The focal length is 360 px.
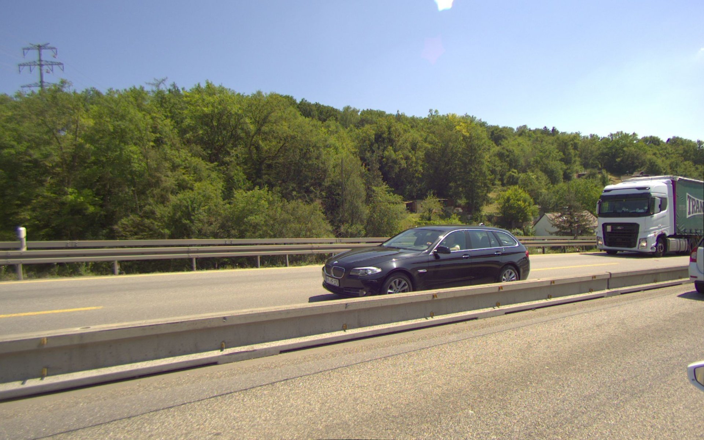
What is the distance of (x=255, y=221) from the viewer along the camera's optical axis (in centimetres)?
4509

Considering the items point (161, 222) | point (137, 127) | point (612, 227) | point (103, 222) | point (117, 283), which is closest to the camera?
point (117, 283)

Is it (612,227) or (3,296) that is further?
(612,227)

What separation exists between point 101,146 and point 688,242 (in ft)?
178

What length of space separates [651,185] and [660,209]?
4.37 ft

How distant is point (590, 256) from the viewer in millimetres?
16410

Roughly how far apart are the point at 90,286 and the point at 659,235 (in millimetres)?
24228

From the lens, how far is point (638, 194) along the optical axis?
1891 centimetres

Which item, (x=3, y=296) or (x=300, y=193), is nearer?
(x=3, y=296)

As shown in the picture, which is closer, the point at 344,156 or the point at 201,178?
the point at 201,178

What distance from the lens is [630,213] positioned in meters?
19.0

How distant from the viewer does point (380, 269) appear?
715 centimetres

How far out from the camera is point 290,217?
1849 inches

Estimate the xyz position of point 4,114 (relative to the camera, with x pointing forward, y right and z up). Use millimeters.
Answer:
(43330, -42036, 12509)

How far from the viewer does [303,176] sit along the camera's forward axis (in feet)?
193

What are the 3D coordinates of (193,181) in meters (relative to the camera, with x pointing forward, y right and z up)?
(46.51, -20.83, 5.10)

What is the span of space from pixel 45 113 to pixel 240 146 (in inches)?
1064

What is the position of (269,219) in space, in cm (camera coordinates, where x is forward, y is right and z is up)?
(4405, -1043, 41)

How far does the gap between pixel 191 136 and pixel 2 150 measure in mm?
20900

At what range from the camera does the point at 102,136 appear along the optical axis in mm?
44392

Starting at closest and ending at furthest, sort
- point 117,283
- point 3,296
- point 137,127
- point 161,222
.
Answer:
point 3,296 < point 117,283 < point 161,222 < point 137,127

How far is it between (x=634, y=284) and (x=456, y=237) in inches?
173

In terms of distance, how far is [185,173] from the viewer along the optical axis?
5515 cm
